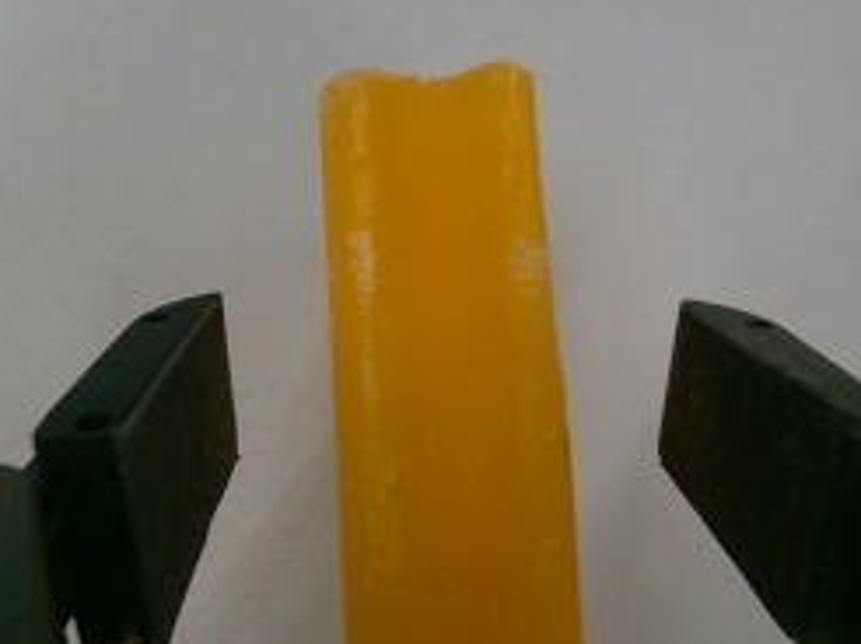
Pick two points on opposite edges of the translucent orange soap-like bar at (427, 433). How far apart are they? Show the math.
Real span: about 2.8 cm
Opposite edges: (340, 439), (563, 425)
Apparent span = sqrt((563 - 340)^2 + (439 - 425)^2) = 223 px
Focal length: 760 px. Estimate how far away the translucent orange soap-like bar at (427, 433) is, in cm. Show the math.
Depth = focal length * real span / apparent span = 760 * 2.8 / 223 = 9.5 cm
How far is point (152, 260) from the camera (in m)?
0.17
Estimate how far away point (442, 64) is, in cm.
17.4
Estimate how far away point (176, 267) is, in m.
0.17
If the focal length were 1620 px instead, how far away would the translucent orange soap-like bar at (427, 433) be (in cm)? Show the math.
Depth = focal length * real span / apparent span = 1620 * 2.8 / 223 = 20.3 cm
